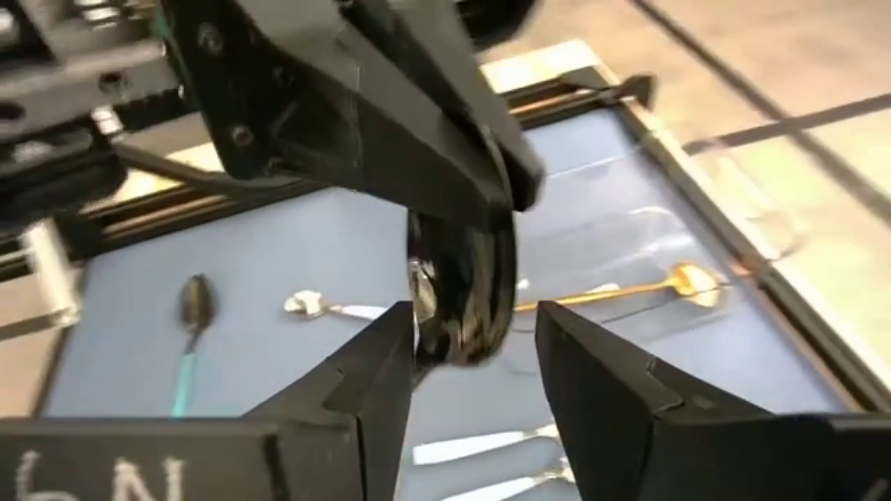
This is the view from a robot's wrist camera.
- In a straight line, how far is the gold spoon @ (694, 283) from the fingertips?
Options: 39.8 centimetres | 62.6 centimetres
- 39.8 centimetres
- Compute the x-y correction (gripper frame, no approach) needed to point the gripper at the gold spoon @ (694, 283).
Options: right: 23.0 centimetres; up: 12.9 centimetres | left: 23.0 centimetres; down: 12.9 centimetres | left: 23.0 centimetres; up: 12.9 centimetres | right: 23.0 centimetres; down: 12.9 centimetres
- right: 23.0 centimetres; down: 12.9 centimetres
